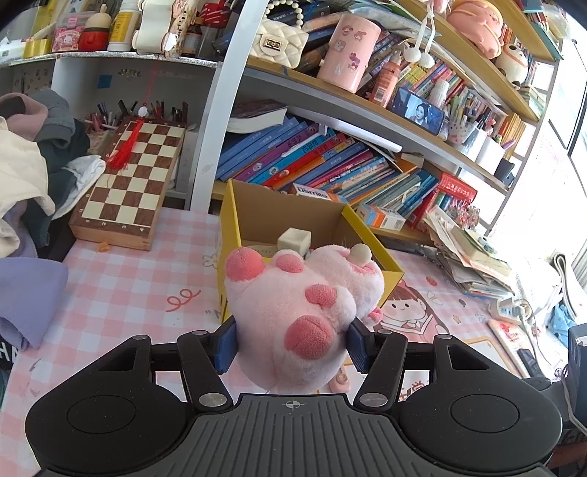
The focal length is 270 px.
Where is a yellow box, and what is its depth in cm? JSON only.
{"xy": [255, 214], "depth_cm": 49.3}
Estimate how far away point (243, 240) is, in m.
0.52
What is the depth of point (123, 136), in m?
0.43
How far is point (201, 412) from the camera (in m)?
0.06
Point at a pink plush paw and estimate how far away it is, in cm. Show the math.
Location: (310, 335)
Opposite edges: (289, 326), (330, 347)
Apparent size = √((330 − 289)² + (347 − 326)²) = 46 px
Real size ≈ 2.0 cm
Depth = focal length × real size ÷ apparent size = 270 × 2.0 ÷ 46 = 11.7 cm
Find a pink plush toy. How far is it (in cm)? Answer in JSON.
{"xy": [294, 315], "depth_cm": 11.8}
